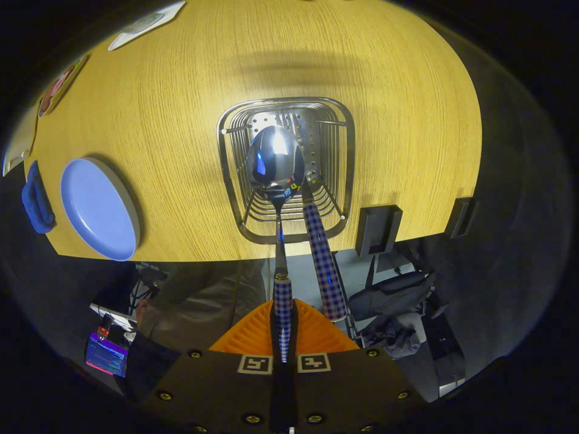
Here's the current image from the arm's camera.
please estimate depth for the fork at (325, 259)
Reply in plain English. 11.9 centimetres or so.
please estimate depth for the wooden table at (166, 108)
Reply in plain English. 16.0 centimetres or so.
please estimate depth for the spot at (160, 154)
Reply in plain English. 18.8 centimetres or so.
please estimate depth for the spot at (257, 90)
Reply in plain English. 15.5 centimetres or so.
